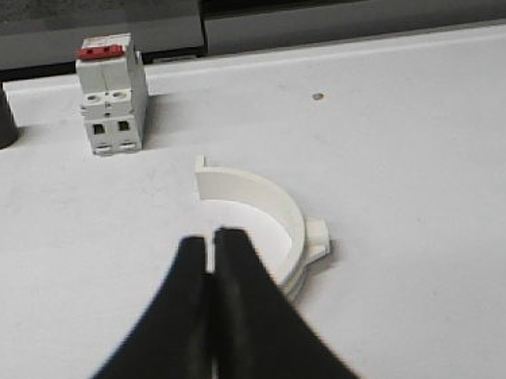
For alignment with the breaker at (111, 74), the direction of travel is left.
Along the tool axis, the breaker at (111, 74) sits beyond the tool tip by 33.5 centimetres.
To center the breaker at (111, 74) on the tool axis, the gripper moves 7.2 centimetres to the left and 7.1 centimetres down.
